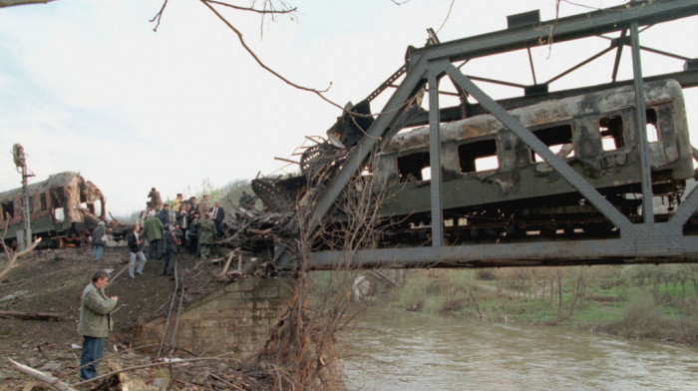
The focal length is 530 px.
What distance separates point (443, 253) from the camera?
965 centimetres

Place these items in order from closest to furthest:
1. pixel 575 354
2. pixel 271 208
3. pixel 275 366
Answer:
pixel 275 366 < pixel 271 208 < pixel 575 354

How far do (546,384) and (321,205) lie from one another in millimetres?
9930

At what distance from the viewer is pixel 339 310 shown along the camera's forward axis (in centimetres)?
885

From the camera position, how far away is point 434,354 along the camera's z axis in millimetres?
20562

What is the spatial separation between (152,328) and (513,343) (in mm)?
15894

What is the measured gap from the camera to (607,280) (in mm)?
29891

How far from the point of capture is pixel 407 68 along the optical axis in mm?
12016

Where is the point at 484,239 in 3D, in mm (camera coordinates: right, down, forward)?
(2987, 981, 11797)

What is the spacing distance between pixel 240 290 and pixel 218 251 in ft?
7.85

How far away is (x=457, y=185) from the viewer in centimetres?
1162

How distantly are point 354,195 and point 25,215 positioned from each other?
14501mm

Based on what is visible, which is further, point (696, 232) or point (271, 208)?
point (271, 208)

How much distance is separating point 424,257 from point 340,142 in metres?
4.68

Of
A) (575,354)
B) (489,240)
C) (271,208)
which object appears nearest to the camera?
(489,240)

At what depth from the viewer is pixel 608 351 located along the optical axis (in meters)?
20.5

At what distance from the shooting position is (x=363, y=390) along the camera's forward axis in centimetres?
1400

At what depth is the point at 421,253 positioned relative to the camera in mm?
9977

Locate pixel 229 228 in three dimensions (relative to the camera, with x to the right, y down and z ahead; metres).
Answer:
(-3.28, 0.92, 14.69)

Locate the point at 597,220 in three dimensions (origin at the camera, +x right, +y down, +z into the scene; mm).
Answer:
(4724, 483, 10133)

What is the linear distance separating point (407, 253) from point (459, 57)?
3.83 m

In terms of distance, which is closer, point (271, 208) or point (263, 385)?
point (263, 385)

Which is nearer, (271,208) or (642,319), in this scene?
(271,208)
